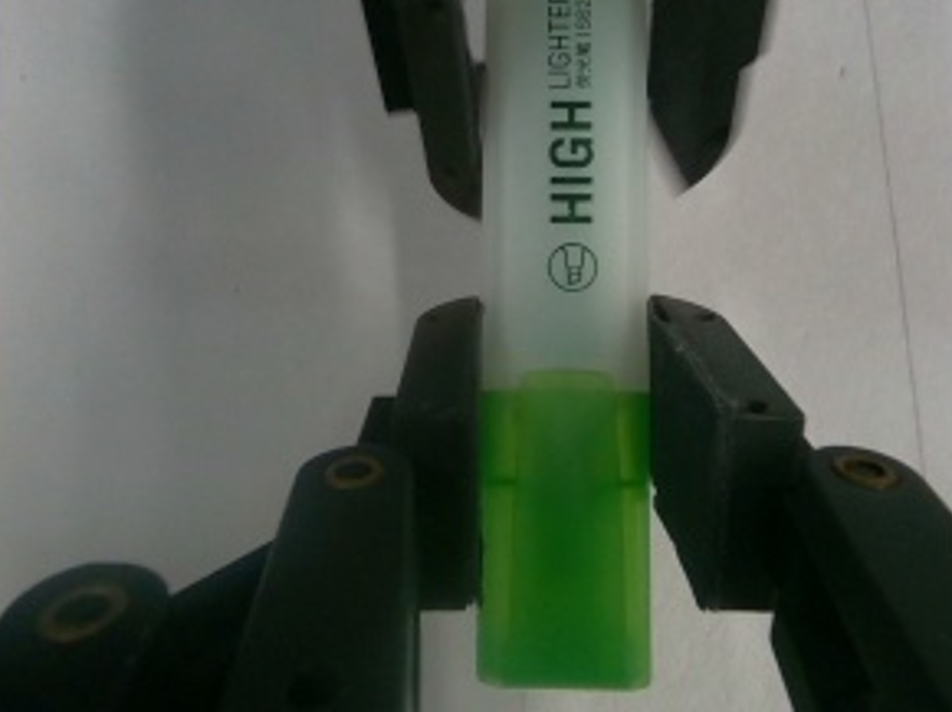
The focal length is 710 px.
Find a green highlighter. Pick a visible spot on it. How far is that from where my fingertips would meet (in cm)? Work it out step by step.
Where the fingertips would meet: pixel (557, 372), depth: about 11.2 cm
Green highlighter: pixel (566, 608), depth: about 8.2 cm
Forward = object depth - fingertip depth = 8.2 - 11.2 = -3.0 cm
Right of the fingertips: about -0.1 cm
Down from the fingertips: about 2.5 cm
Straight-line distance = sqrt(forward^2 + right^2 + down^2) = sqrt((-3.0)^2 + (-0.1)^2 + 2.5^2) = 3.9 cm
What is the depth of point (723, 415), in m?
0.072
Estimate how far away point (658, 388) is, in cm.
8.7
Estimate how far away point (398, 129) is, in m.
0.158
